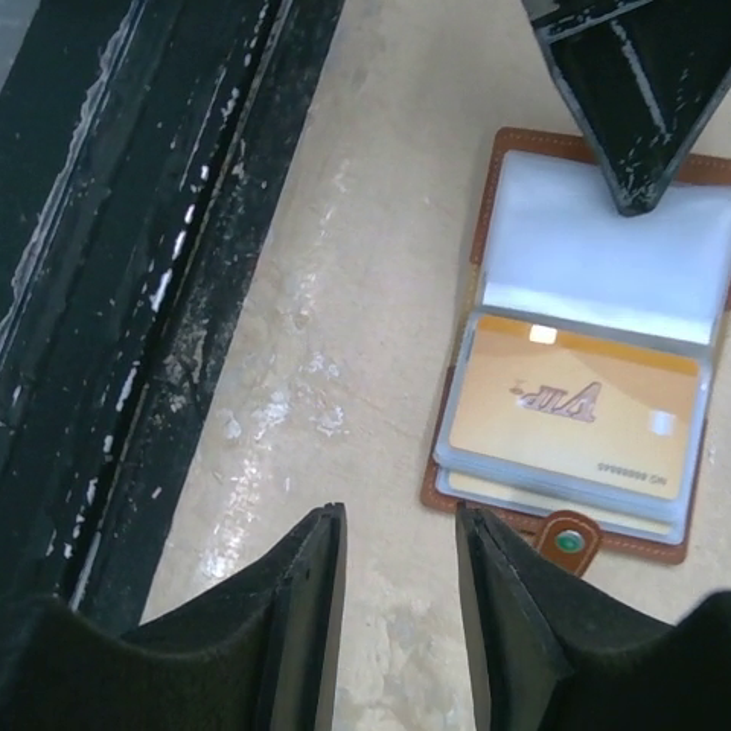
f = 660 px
Q: Please determine whether the gold card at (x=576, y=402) exceeds 0.3m in straight-line distance from the gripper's fingertips.
A: no
Q: Horizontally in the photo, is the path from the leather cover at (x=705, y=171) to the gold card to the right or to the left?
A: left
Q: Which direction on screen, down or up, brings the gold card to the leather cover at (x=705, y=171)?
A: up
Q: Would moving the gripper ahead by 0.08m carry its fingertips past the leather cover at (x=705, y=171)?
A: no
